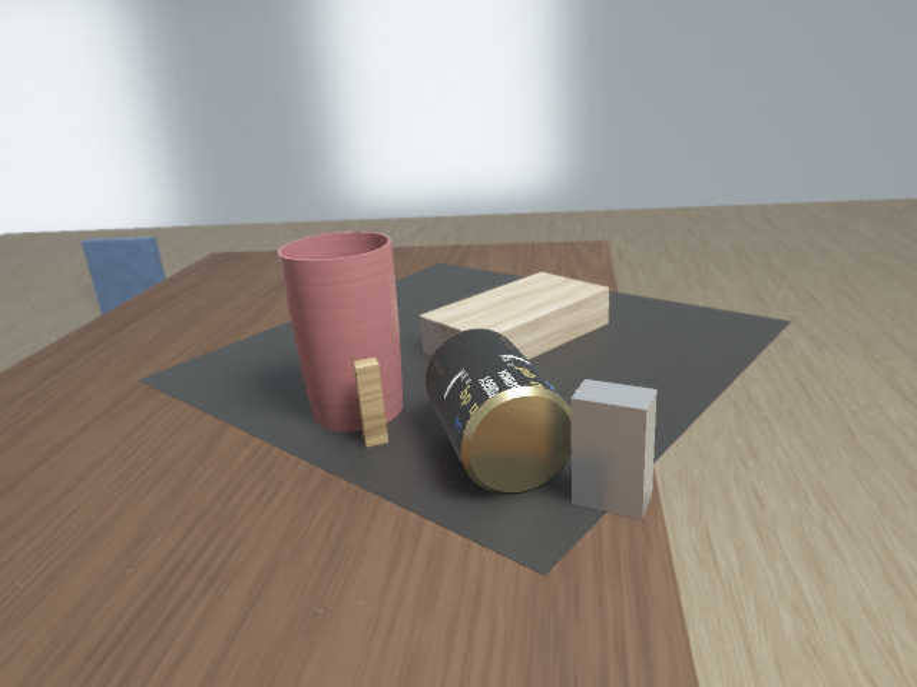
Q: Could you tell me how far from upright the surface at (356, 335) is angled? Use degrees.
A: 2 degrees.
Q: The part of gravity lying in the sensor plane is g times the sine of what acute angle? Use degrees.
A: 67 degrees.
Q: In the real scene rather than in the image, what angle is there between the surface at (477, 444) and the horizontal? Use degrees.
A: 89 degrees.
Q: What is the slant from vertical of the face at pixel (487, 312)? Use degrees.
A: 90 degrees.
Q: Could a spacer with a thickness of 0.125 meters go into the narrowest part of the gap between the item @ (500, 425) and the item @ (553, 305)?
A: Nope.
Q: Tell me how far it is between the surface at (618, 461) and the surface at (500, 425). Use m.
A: 0.070 meters.
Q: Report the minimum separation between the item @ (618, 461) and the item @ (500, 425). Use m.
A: 0.005 meters.
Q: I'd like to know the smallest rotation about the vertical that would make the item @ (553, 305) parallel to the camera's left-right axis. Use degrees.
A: 41 degrees.
